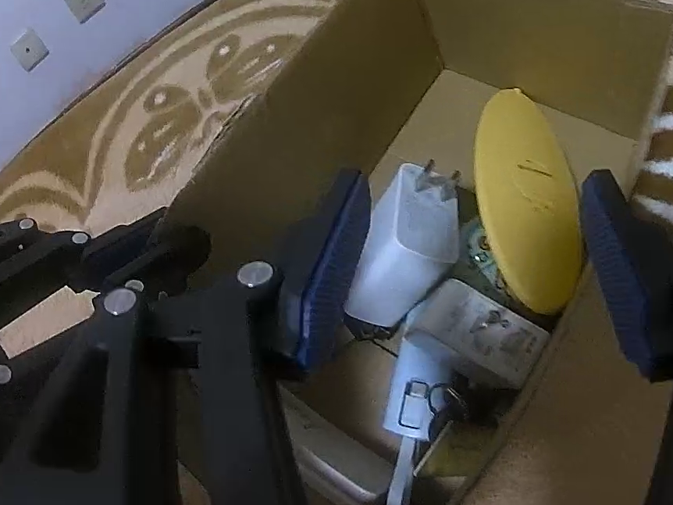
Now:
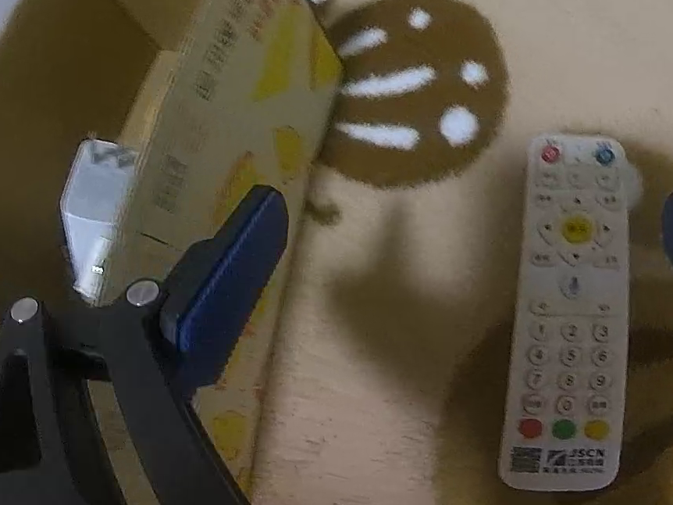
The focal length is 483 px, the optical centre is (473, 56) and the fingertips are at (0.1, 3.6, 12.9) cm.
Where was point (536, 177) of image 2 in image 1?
out of view
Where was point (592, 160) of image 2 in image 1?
out of view
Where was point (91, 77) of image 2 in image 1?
[384, 85]
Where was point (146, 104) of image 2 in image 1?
[436, 124]
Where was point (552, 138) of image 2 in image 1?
out of view
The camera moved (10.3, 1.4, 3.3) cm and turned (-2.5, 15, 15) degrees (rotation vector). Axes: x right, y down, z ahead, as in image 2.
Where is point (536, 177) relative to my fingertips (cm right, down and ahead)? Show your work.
Same point in image 1: out of view, so can't triangulate
Depth by eye ≈ 19.2 cm
Right of the camera = (x - centre x) × depth / focal length = (536 - 473) × 19.2 / 483 = 2.5 cm
Down from the camera = (y - centre y) × depth / focal length = (177 - 56) × 19.2 / 483 = 4.8 cm
From the fingertips = (right, down, depth) - fingertips = (2.5, 4.8, 19.2) - (0.1, 3.6, 12.9) = (2.4, 1.2, 6.3) cm
Is that point where the fingertips would close? no
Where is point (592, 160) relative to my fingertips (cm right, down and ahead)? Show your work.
Same point in image 1: out of view, so can't triangulate
Depth by eye ≈ 19.4 cm
Right of the camera ≈ 5.0 cm
Down from the camera ≈ 4.4 cm
From the fingertips = (right, down, depth) - fingertips = (5.0, 4.4, 19.4) - (0.1, 3.6, 12.9) = (4.9, 0.8, 6.5) cm
Is that point where the fingertips would close? no
